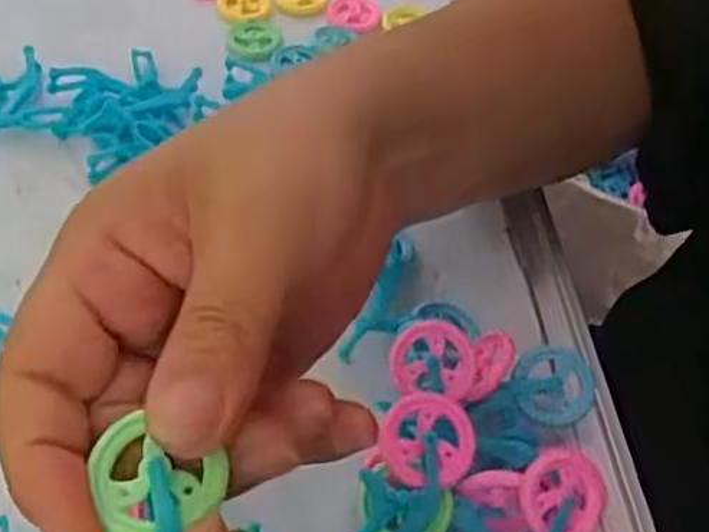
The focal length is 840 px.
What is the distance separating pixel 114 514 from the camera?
0.174 metres

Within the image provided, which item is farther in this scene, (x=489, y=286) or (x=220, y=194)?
(x=489, y=286)

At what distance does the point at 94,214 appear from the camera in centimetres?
19.9

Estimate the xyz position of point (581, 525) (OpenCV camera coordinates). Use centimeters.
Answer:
(7.4, 8.4, 28.2)

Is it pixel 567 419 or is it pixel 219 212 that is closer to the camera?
pixel 219 212

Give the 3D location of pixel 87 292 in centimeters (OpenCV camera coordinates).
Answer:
(-6.2, 0.6, 19.2)

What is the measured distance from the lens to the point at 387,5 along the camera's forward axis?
1.549 ft

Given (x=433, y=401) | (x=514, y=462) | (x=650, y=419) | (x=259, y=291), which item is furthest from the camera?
(x=650, y=419)

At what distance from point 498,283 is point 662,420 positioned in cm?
12.3

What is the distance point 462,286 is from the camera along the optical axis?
0.370m

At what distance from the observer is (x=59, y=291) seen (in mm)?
190

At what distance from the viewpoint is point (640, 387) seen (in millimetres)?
428

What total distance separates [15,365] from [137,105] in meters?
0.226

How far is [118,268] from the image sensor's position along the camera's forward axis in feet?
0.645

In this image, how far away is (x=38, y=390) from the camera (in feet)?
0.595

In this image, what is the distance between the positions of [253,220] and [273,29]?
280mm

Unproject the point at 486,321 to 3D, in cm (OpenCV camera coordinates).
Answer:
(5.7, 2.4, 36.8)

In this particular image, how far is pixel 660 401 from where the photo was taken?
0.427 m

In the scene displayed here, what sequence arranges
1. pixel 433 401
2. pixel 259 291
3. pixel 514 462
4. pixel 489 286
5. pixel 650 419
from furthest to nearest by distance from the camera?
pixel 650 419 > pixel 489 286 > pixel 514 462 > pixel 433 401 > pixel 259 291

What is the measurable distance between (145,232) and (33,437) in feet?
0.175

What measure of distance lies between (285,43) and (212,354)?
0.961 ft

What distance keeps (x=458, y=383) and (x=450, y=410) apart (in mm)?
21

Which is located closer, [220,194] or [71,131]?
[220,194]
